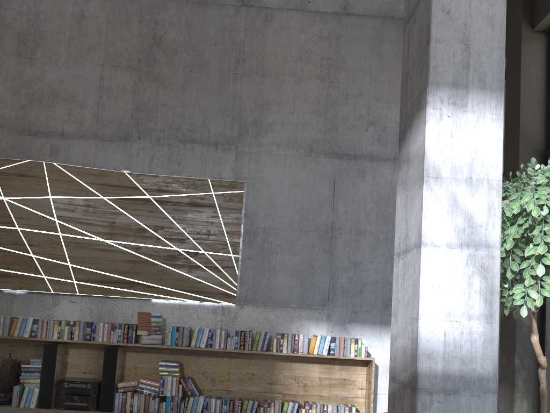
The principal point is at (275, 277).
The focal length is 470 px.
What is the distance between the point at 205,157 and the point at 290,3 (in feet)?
7.26

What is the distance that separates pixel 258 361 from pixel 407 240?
3.39 m

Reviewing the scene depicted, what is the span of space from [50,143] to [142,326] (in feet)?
8.36

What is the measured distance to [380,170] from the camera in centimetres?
591

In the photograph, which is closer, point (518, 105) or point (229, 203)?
point (518, 105)

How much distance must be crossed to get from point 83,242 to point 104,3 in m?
3.08

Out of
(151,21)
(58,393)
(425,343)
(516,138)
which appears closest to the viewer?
(425,343)

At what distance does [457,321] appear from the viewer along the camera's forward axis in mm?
2351

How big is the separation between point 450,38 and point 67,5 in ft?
17.7

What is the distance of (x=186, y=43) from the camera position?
5.95 metres

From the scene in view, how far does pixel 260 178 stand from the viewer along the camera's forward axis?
230 inches

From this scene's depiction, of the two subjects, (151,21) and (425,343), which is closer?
(425,343)

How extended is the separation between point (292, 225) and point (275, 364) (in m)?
1.71

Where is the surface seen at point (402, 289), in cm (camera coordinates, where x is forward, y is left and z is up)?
(265, -72, -7)

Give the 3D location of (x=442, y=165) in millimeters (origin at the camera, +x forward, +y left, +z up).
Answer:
(2413, -860, 574)

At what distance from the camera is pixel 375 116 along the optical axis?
5.96m

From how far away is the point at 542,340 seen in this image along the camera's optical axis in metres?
4.54

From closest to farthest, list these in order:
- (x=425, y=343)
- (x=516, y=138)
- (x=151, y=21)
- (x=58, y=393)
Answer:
(x=425, y=343)
(x=516, y=138)
(x=58, y=393)
(x=151, y=21)

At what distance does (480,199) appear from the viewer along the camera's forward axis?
2404 mm

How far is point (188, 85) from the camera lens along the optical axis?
590 centimetres

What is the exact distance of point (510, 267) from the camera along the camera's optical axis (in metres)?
2.40

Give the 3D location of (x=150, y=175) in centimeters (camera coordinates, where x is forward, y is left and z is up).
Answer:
(575, 152, 124)

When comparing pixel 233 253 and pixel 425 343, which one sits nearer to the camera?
pixel 425 343
